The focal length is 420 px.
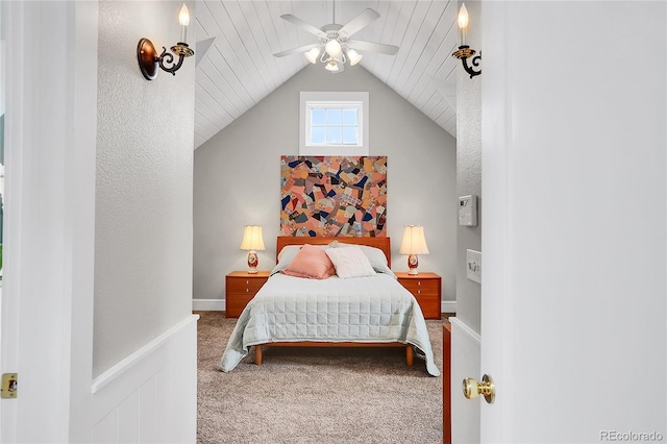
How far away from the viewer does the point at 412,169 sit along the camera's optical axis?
5418mm

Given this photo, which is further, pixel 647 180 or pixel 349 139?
pixel 349 139

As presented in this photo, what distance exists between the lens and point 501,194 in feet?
2.78

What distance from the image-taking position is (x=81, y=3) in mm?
941

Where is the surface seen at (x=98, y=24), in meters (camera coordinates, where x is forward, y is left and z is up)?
(1.07, 0.60, 0.51)

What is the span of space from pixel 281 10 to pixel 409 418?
316 cm

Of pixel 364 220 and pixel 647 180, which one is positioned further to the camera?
pixel 364 220

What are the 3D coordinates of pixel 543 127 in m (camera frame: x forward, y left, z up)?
(0.82, -0.41, 0.19)

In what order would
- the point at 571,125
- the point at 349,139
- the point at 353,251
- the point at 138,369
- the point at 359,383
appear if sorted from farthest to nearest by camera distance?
the point at 349,139, the point at 353,251, the point at 359,383, the point at 138,369, the point at 571,125

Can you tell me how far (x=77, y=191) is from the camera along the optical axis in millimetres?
944

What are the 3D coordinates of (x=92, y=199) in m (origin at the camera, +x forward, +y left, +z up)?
(1.01, 0.58, 0.05)

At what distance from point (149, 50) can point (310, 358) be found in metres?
2.82

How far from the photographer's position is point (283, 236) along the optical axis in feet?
17.5

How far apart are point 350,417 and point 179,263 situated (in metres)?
1.47

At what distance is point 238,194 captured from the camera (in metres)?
5.40

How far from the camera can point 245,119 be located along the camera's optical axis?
17.7 ft

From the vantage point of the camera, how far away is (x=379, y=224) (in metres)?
5.39

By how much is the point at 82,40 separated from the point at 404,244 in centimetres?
447

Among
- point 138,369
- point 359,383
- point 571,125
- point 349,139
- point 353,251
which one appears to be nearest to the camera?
point 571,125

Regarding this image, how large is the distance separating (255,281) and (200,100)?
2.09 metres

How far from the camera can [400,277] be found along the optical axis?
492 cm

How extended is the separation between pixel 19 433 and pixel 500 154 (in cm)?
119

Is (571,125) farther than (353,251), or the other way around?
(353,251)
